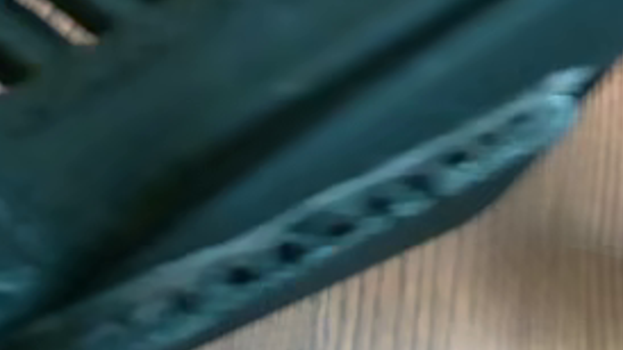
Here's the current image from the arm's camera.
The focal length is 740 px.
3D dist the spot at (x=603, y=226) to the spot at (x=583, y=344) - 7.1 centimetres
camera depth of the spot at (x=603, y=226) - 41.8 centimetres
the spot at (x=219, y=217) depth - 3.5 centimetres
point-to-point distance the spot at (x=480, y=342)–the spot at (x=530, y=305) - 3.7 centimetres
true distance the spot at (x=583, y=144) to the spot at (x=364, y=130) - 42.7 centimetres
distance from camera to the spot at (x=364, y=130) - 3.5 centimetres
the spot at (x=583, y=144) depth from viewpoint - 43.1 centimetres
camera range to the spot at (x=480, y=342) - 37.8 centimetres
